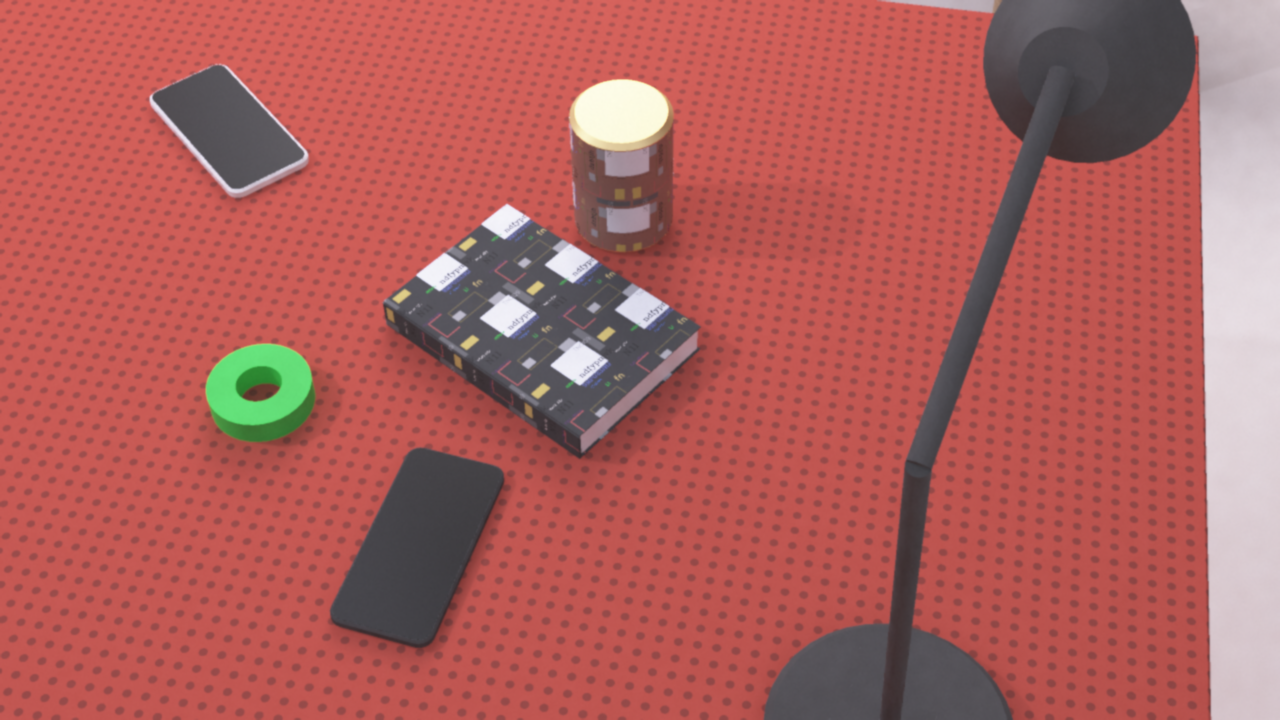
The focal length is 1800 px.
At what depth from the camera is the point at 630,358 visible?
124.0cm

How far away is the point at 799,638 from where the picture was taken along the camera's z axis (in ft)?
3.686

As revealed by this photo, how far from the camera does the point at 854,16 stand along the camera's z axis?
1513 mm

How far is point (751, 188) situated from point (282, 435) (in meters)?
0.406

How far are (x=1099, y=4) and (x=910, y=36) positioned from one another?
0.678 meters

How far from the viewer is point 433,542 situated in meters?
1.162

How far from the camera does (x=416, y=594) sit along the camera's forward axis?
1.137 m

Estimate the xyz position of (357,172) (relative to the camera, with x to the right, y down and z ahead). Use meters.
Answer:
(-0.219, -0.145, 1.396)

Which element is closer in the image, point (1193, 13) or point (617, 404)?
point (617, 404)

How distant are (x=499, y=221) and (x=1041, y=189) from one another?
0.414 meters

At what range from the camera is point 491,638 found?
44.30 inches

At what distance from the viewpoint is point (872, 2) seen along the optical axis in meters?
1.524

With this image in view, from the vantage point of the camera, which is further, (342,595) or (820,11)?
(820,11)

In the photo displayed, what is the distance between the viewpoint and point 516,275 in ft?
4.236

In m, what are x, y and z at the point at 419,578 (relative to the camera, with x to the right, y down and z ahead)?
(-0.140, 0.139, 1.145)

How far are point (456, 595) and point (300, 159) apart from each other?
419 millimetres

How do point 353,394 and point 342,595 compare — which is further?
point 353,394
